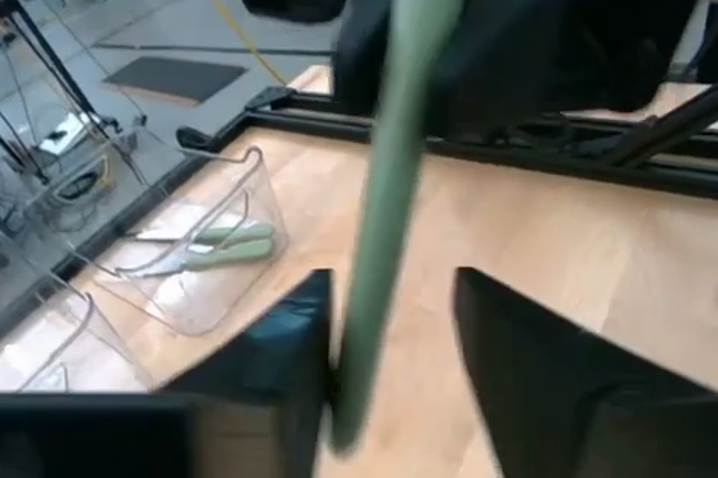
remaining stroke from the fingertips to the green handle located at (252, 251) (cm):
38.4
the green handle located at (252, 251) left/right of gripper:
left
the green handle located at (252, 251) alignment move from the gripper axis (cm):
left by 11.1, then down by 16.6
